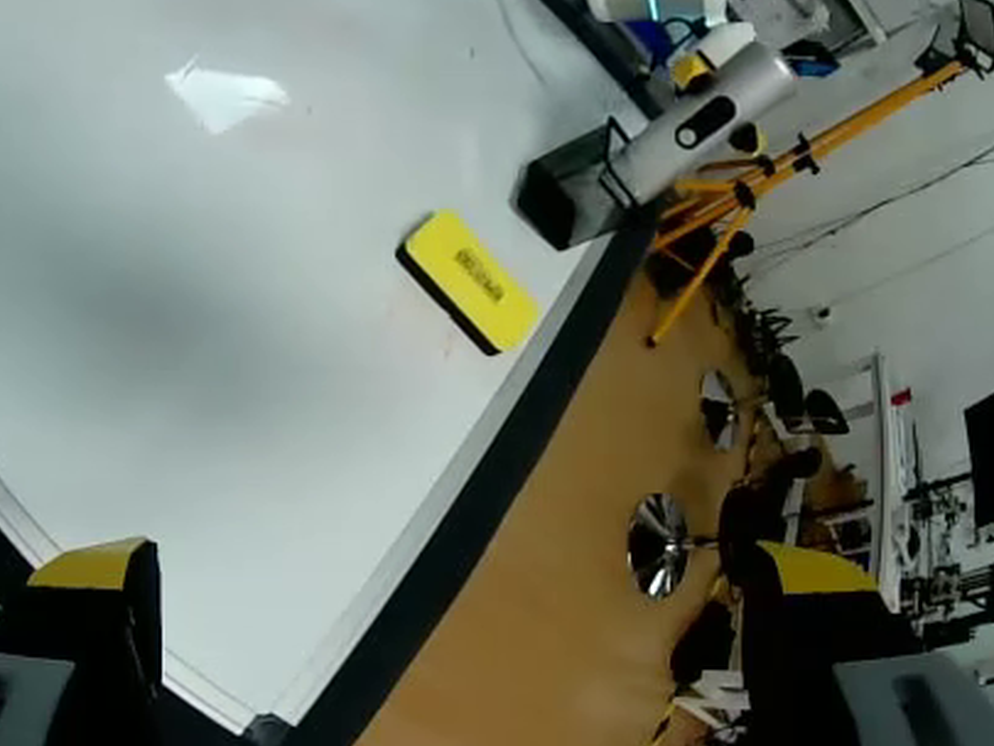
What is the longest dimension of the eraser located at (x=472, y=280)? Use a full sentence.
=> In real life, the eraser located at (x=472, y=280) is about 11 cm long.
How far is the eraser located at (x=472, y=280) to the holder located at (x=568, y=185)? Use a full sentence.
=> The eraser located at (x=472, y=280) and the holder located at (x=568, y=185) sit about 14 cm from each other.
